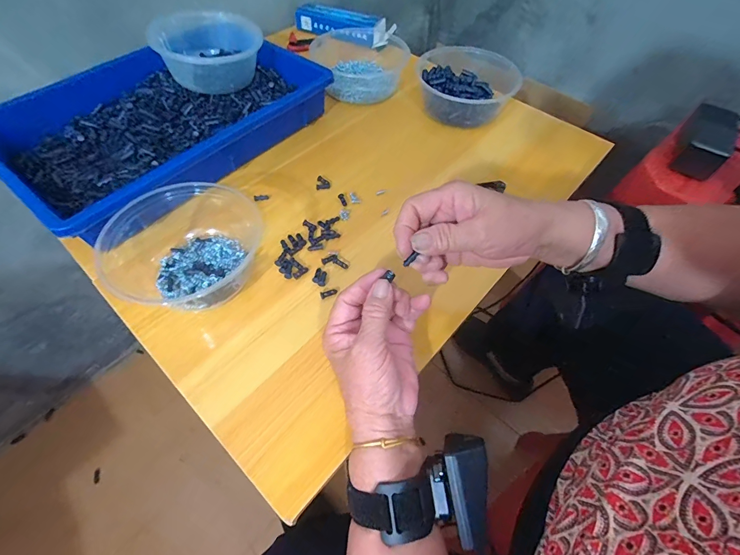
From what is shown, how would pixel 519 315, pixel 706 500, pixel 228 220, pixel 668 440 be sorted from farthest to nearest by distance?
pixel 519 315
pixel 228 220
pixel 668 440
pixel 706 500

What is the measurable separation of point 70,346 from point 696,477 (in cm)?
94.5

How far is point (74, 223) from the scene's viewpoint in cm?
33.4

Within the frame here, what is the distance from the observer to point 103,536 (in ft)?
2.218

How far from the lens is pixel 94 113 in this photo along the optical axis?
479 millimetres

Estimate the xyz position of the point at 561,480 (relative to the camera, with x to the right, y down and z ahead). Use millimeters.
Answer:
(153, 162, 284)

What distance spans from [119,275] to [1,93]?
333mm

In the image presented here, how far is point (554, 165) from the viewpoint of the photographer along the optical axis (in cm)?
49.2

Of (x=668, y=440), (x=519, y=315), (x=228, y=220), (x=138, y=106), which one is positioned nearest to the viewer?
(x=668, y=440)

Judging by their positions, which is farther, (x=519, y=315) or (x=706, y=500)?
(x=519, y=315)

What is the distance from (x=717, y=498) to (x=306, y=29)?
31.23 inches

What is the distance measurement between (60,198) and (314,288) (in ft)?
0.985

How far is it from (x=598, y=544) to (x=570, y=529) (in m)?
0.029

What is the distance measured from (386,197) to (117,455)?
778 mm

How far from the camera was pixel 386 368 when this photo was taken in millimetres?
249

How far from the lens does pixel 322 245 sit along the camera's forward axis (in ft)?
1.266

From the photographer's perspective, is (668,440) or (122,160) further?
(122,160)

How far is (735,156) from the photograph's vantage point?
21.45 inches

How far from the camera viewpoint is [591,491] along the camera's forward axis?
8.52 inches

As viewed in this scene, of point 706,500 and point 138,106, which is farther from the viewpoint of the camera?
point 138,106

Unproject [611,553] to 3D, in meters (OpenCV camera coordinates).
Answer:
(0.119, 0.136, 0.176)

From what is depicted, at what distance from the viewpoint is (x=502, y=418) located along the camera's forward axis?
2.566ft

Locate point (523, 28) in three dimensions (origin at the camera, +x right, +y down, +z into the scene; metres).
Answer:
(0.371, -0.604, 0.862)
